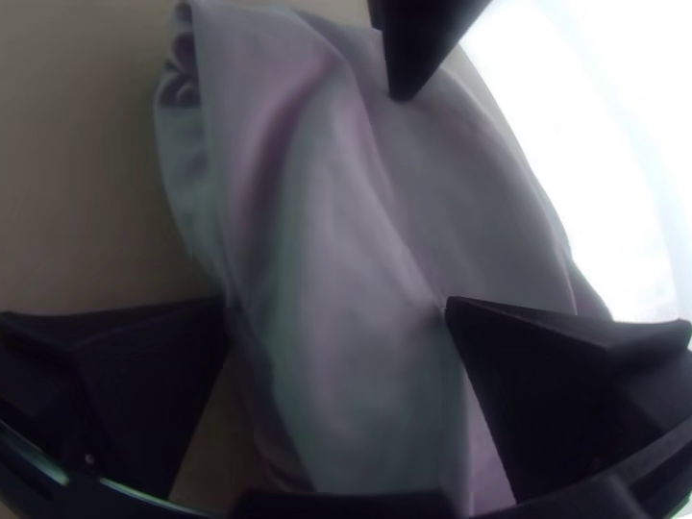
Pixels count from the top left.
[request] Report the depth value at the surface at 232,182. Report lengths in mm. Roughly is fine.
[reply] Around 91 mm
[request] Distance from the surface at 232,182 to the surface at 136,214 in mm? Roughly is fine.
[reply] Around 42 mm
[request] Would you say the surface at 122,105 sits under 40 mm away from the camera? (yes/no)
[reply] No
